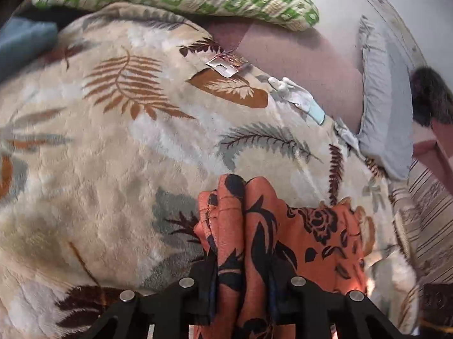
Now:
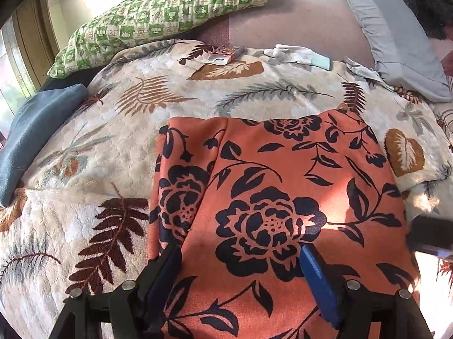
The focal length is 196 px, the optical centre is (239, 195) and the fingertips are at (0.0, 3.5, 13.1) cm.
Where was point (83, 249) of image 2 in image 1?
out of view
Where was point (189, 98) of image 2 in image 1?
[186, 114]
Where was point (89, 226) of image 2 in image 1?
[49, 319]
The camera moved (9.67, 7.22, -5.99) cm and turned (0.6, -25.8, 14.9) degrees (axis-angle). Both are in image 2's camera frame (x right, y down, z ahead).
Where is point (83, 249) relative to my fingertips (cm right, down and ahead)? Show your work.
Same point in image 1: out of view, so can't triangulate
Estimated depth ≈ 14.7 cm
Right of the camera ≈ -15.9 cm
Down from the camera ≈ 5.5 cm
Offset = (right, down, depth) − fingertips = (-15.9, 5.5, 14.7) − (0.0, 3.5, 13.1) = (-15.9, 2.0, 1.6) cm
If I closed now, would that point be between the fingertips? no
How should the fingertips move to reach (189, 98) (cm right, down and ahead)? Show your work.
Same point in image 1: (186, 114)
Lens distortion: significant, but it mostly cancels in the depth
With the camera's turn undone = (186, 114) rotated by (-0.6, 25.8, -14.9) degrees = (257, 124)
Shift in x = 257 − 189 = 68 px
Pixels from centre = 257 − 239 = 18 px
Depth = (focal length × move right − pixels from centre × move ahead) ÷ shift = (196 × 9.67 − 18 × (-5.99)) ÷ 68 = (1895.32 − (-107.82)) ÷ 68 = 2003.14 ÷ 68 = 29.5 cm
Right of the camera ≈ -8.5 cm
Down from the camera ≈ -16.4 cm
Offset = (right, down, depth) − fingertips = (-8.5, -16.4, 29.5) − (0.0, 3.5, 13.1) = (-8.5, -19.9, 16.4) cm
If I closed now, would that point be between the fingertips? no
